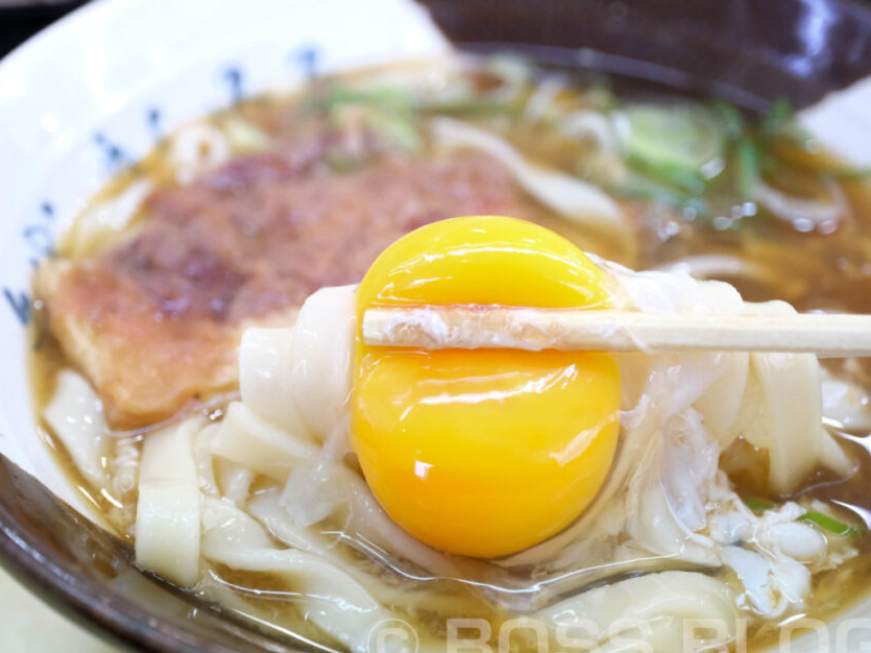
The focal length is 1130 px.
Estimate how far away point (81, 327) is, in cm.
17.2
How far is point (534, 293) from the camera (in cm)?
13.1
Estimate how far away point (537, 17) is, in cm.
24.8
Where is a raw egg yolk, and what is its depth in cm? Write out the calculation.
Location: (482, 403)
Endpoints: (482, 217), (485, 557)
Size in the image = √((485 - 482)² + (557 - 217)²) = 340 px
True size ≈ 3.9 cm
Distance from the camera = focal length · true size / size in the image = 1130 · 3.9 / 340 = 13.0 cm
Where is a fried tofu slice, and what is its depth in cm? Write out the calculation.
Location: (243, 265)
Endpoints: (64, 351), (482, 153)
Size in the image = √((482 - 64)² + (351 - 153)²) = 463 px
True size ≈ 7.6 cm
Distance from the camera = focal length · true size / size in the image = 1130 · 7.6 / 463 = 18.5 cm
